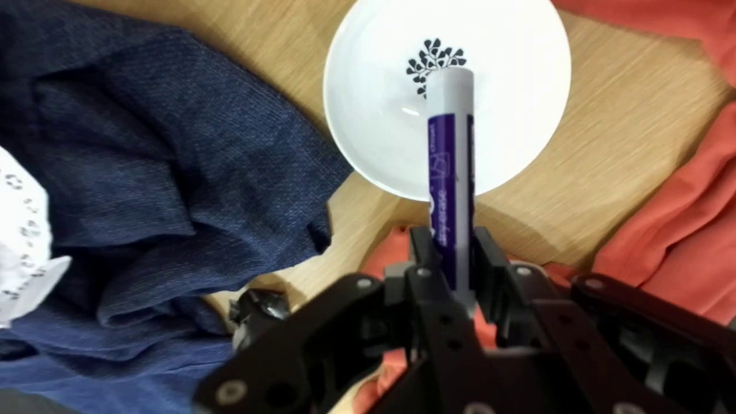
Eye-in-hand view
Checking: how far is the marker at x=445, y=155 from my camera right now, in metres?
I'd say 0.151 metres.
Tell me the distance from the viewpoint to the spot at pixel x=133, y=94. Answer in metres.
That's 0.319 metres.
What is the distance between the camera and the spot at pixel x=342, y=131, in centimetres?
Close to 27.4 centimetres.
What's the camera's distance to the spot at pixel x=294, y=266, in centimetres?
About 41.8 centimetres from the camera.
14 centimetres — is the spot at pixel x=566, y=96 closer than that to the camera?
no
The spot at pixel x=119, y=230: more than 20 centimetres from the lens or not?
yes
